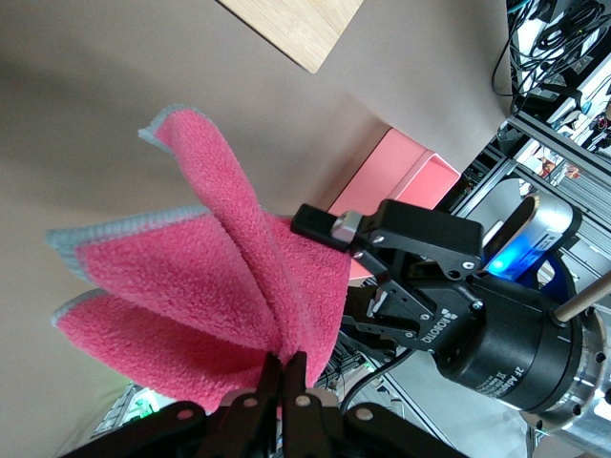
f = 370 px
Depth to the spot at pixel <553, 26>, please. Give it in cm. Format: JSON
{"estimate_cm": 86.0}
Estimate the distance between the camera and the spot at pixel <316, 96>. Give it in cm. Format: JSON
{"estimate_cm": 50.5}
ok so the spot at pixel <403, 251> and the cloth seen at <190, 277>, which one is further away from the camera in this shot
Format: JSON
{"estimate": "spot at pixel <403, 251>"}
Could you work out the distance between the spot at pixel <370, 191> and the cloth seen at <190, 277>? Give it in cm. Format: JSON
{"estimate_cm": 61.0}
Could you estimate how far the spot at pixel <220, 58> is from the camera? Give it in cm. Format: JSON
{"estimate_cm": 37.1}
Give me the range from the camera to the spot at pixel <292, 257>. Give it in cm. Format: JSON
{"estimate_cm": 19.4}
The spot at pixel <436, 318> and the spot at pixel <370, 191>: which is further from the camera? Format: JSON
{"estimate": "spot at pixel <370, 191>"}
How far from the spot at pixel <553, 26> is the spot at pixel <403, 251>? Give it in cm. Format: JSON
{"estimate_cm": 96.4}
